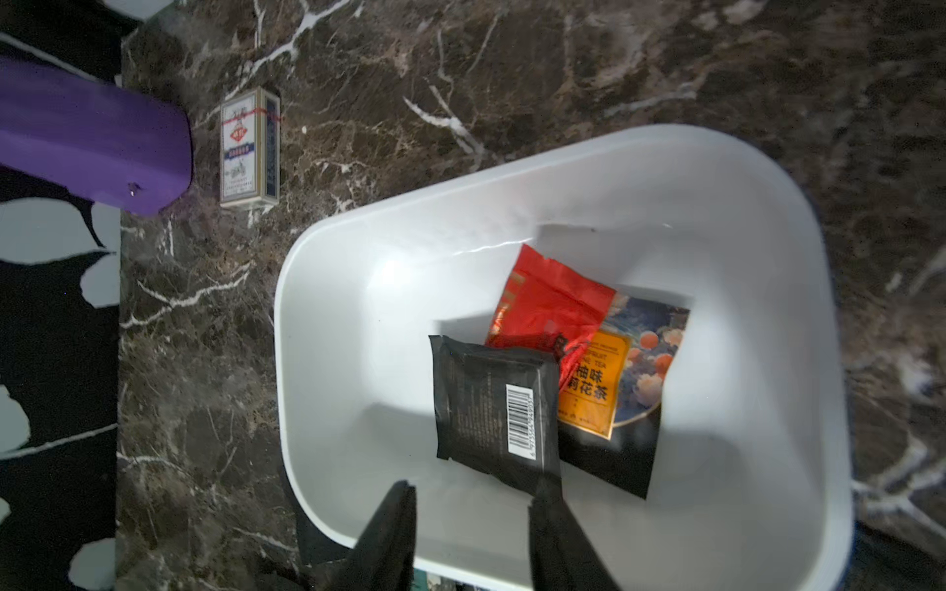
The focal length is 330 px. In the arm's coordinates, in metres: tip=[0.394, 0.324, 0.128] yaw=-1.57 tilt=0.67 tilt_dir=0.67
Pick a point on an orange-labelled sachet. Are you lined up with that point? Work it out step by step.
Orange-labelled sachet: at (594, 389)
Where the gripper would land if lowered vertically: (538, 419)
Gap right in the picture ≈ 0.024 m
Gap up in the picture ≈ 0.013 m
Picture right, in the arm's axes = (cos(yaw), sin(yaw)) = (cos(-1.57), sin(-1.57)) = (0.001, -1.000)
Picture up, in the arm's axes = (-sin(yaw), cos(yaw)) = (1.000, 0.001)
Move = gap right * picture right + gap up * picture up = 0.024 * (0.001, -1.000) + 0.013 * (1.000, 0.001) = (0.013, -0.024) m
New position = tip + move = (0.394, 0.324) + (0.013, -0.024) = (0.407, 0.300) m
Distance to move = sqrt(0.013^2 + (-0.024)^2) = 0.027 m
Lined up (within 0.02 m)? 0.027 >= 0.02, so no
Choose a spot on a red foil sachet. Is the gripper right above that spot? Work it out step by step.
Red foil sachet: at (547, 302)
Where the gripper would land if lowered vertically: (538, 419)
Gap right in the picture ≈ 0.003 m
Gap up in the picture ≈ 0.054 m
Picture right, in the arm's axes = (cos(yaw), sin(yaw)) = (cos(-1.57), sin(-1.57)) = (0.001, -1.000)
Picture up, in the arm's axes = (-sin(yaw), cos(yaw)) = (1.000, 0.001)
Move = gap right * picture right + gap up * picture up = 0.003 * (0.001, -1.000) + 0.054 * (1.000, 0.001) = (0.054, -0.003) m
New position = tip + move = (0.394, 0.324) + (0.054, -0.003) = (0.448, 0.321) m
Distance to move = sqrt(0.054^2 + (-0.003)^2) = 0.054 m
Lined up (within 0.02 m)? 0.054 >= 0.02, so no
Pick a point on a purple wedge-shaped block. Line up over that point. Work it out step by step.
Purple wedge-shaped block: at (92, 143)
Where the gripper would land if lowered vertically: (538, 419)
Gap right in the picture ≈ -0.385 m
Gap up in the picture ≈ 0.188 m
Picture right, in the arm's axes = (cos(yaw), sin(yaw)) = (cos(-1.57), sin(-1.57)) = (0.001, -1.000)
Picture up, in the arm's axes = (-sin(yaw), cos(yaw)) = (1.000, 0.001)
Move = gap right * picture right + gap up * picture up = -0.385 * (0.001, -1.000) + 0.188 * (1.000, 0.001) = (0.188, 0.385) m
New position = tip + move = (0.394, 0.324) + (0.188, 0.385) = (0.582, 0.709) m
Distance to move = sqrt(0.188^2 + 0.385^2) = 0.428 m
Lined up to begin with (within 0.02 m)? 0.428 >= 0.02, so no
